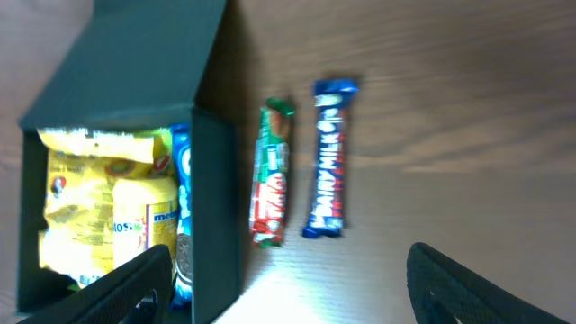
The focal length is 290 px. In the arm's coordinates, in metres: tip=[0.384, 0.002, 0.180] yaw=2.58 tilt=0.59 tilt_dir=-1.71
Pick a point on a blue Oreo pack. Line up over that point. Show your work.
Blue Oreo pack: pixel (181, 130)
Where the gripper would land: (338, 219)
Gap right in the picture: about -0.149 m
Gap up in the picture: about 0.085 m
Picture right, in the arm's axes = (cos(yaw), sin(yaw)) = (cos(2.58), sin(2.58)) = (-0.846, 0.533)
Picture up, in the arm's axes = (-sin(yaw), cos(yaw)) = (-0.533, -0.846)
Move = gap right * picture right + gap up * picture up = -0.149 * (-0.846, 0.533) + 0.085 * (-0.533, -0.846) = (0.081, -0.151) m
Target = tip + move = (0.384, 0.002) + (0.081, -0.151) = (0.465, -0.149) m
Distance to move = sqrt(0.081^2 + (-0.151)^2) = 0.171 m
Already lined up (within 0.02 m)? 0.171 >= 0.02, so no
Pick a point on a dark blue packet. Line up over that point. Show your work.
Dark blue packet: pixel (335, 90)
Where the gripper would land: (338, 219)
Gap right in the picture: about 0.001 m
Gap up in the picture: about 0.115 m
Picture right, in the arm's axes = (cos(yaw), sin(yaw)) = (cos(2.58), sin(2.58)) = (-0.846, 0.533)
Picture up, in the arm's axes = (-sin(yaw), cos(yaw)) = (-0.533, -0.846)
Move = gap right * picture right + gap up * picture up = 0.001 * (-0.846, 0.533) + 0.115 * (-0.533, -0.846) = (-0.062, -0.097) m
Target = tip + move = (0.384, 0.002) + (-0.062, -0.097) = (0.322, -0.095) m
Distance to move = sqrt((-0.062)^2 + (-0.097)^2) = 0.115 m
Already lined up (within 0.02 m)? 0.115 >= 0.02, so no
